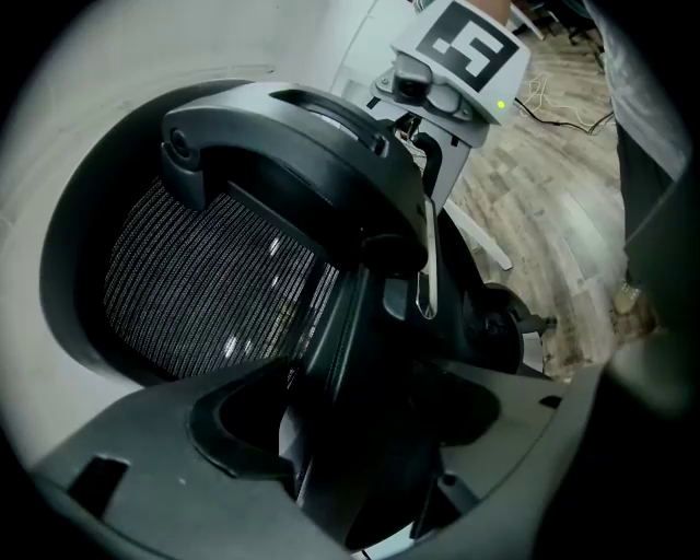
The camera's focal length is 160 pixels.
<question>Need depth of point (492,198) from the camera.
(A) 80 centimetres
(B) 229 centimetres
(C) 136 centimetres</question>
<answer>C</answer>
<question>Need depth of point (459,200) from the camera.
(A) 186 centimetres
(B) 95 centimetres</question>
<answer>A</answer>
<question>Need depth of point (504,259) from the camera.
(A) 163 centimetres
(B) 100 centimetres</question>
<answer>B</answer>
<question>Need depth of point (494,251) from the camera.
(A) 62 centimetres
(B) 97 centimetres</question>
<answer>B</answer>
<question>Need depth of point (456,203) from the camera.
(A) 89 centimetres
(B) 191 centimetres
(C) 20 centimetres
(D) 42 centimetres</question>
<answer>B</answer>
<question>Need depth of point (468,212) from the camera.
(A) 166 centimetres
(B) 84 centimetres</question>
<answer>A</answer>
<question>How far does the camera sit from point (476,205)?
(A) 157 centimetres
(B) 98 centimetres</question>
<answer>A</answer>
